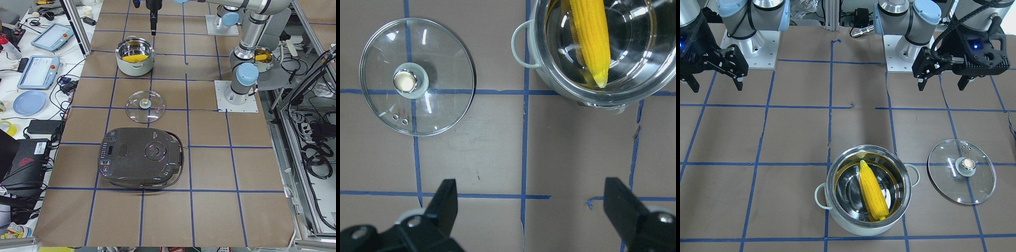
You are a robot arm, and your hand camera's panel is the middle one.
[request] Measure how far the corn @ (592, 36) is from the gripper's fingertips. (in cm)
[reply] about 32 centimeters
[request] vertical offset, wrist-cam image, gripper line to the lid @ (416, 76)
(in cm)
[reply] up by 6 centimeters
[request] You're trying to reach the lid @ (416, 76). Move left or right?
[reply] left
